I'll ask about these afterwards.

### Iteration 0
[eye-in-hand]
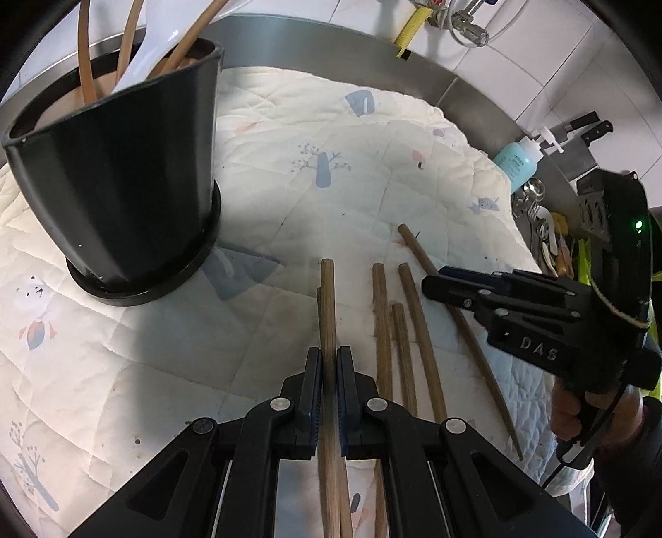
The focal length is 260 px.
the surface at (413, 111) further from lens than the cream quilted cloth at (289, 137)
Yep
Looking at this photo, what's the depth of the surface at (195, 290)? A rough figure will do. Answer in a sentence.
The camera sees the surface at (195, 290) at a depth of 13 centimeters.
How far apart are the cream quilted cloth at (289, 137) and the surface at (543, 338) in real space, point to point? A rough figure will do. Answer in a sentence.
A straight line from the cream quilted cloth at (289, 137) to the surface at (543, 338) would be 24 centimeters long.
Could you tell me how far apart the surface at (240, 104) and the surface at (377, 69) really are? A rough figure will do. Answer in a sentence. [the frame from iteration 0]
The surface at (240, 104) and the surface at (377, 69) sit about 21 centimeters from each other.

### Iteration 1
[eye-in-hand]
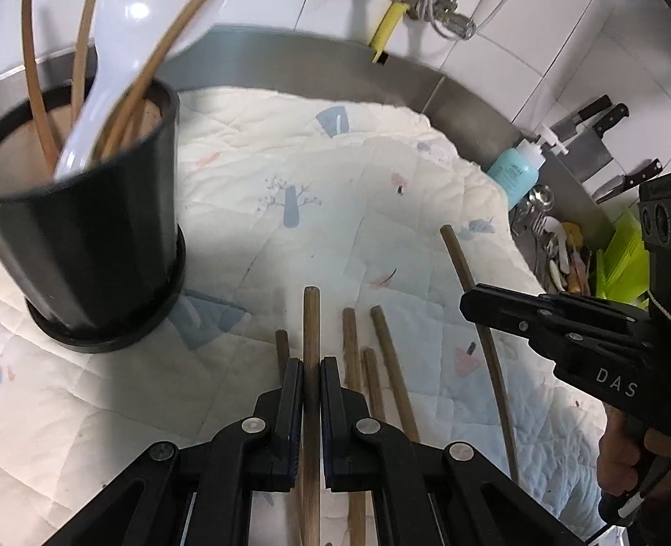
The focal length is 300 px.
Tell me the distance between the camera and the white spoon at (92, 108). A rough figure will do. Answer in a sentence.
The white spoon at (92, 108) lies at roughly 9 centimeters from the camera.
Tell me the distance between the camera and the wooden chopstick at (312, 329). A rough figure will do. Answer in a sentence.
The estimated depth of the wooden chopstick at (312, 329) from the camera is 13 centimeters.
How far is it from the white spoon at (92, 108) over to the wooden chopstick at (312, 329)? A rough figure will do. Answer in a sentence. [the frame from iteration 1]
From the white spoon at (92, 108) to the wooden chopstick at (312, 329) it is 15 centimeters.
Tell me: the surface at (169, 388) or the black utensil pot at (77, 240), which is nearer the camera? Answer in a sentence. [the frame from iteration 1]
Between the black utensil pot at (77, 240) and the surface at (169, 388), the nearer to the camera turns out to be the black utensil pot at (77, 240).
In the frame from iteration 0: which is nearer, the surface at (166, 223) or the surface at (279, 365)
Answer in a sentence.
Out of the surface at (166, 223) and the surface at (279, 365), closest to the camera is the surface at (166, 223).
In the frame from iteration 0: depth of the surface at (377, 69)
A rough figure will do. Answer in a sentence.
The z-distance from the camera to the surface at (377, 69) is 25 centimeters.
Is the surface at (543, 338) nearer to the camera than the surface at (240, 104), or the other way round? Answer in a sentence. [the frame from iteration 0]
Looking at the surface at (240, 104) and the surface at (543, 338), what sits nearer the lens is the surface at (543, 338).
